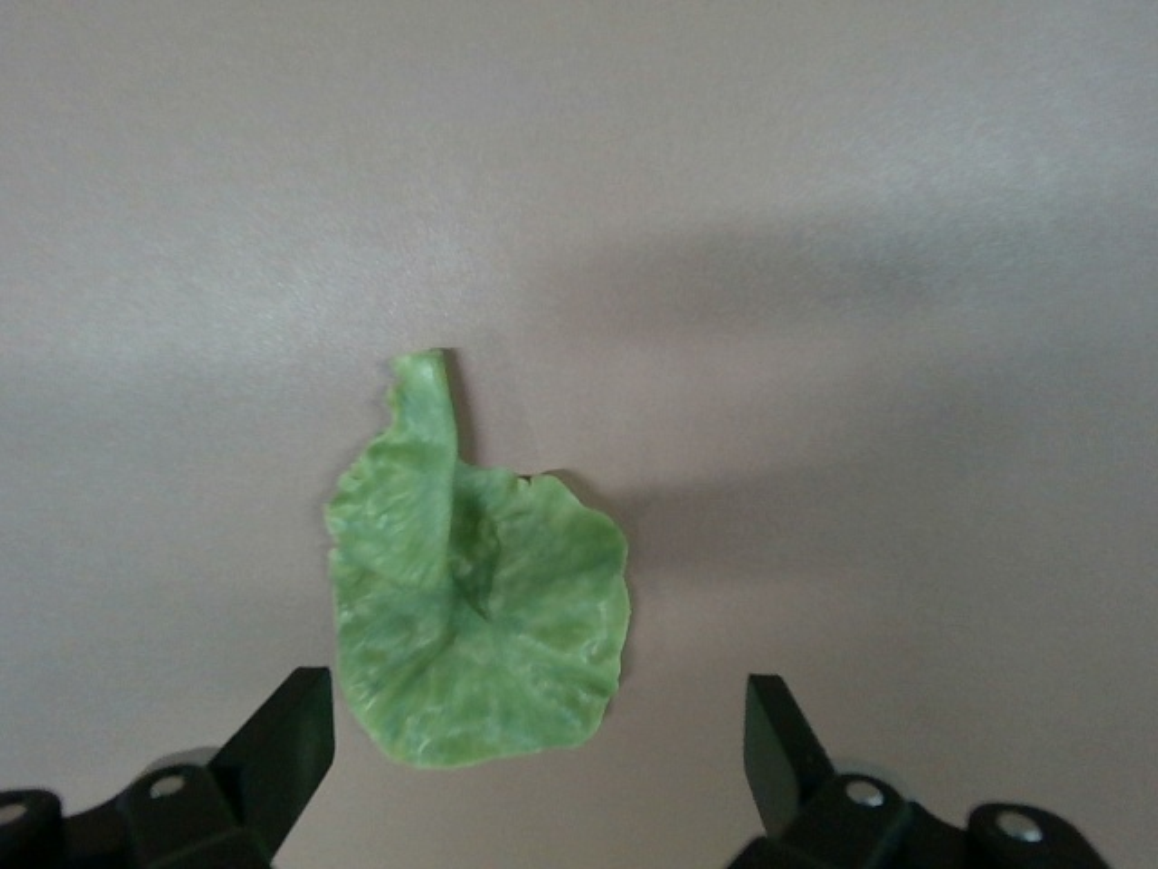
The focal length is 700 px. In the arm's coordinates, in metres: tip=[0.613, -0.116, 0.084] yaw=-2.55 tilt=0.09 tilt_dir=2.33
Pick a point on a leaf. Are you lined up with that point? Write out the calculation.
Leaf: pixel (480, 589)
Going straight down, the gripper lands at: (551, 583)
Offset right in the image ~ -0.025 m
Offset up in the image ~ -0.001 m
Image right, in the arm's axes = (cos(yaw), sin(yaw)) = (cos(-2.55), sin(-2.55)) = (-0.830, -0.558)
Image up, in the arm's axes = (-sin(yaw), cos(yaw)) = (0.558, -0.830)
Move = offset right * image right + offset up * image up = -0.025 * (-0.830, -0.558) + (-0.001) * (0.558, -0.830) = (0.020, 0.015) m
Goal = tip + move = (0.613, -0.116) + (0.020, 0.015) = (0.633, -0.101) m
Length of the move = sqrt(0.020**2 + 0.015**2) = 0.025 m
Lined up (within 0.02 m)? 0.025 >= 0.02, so no
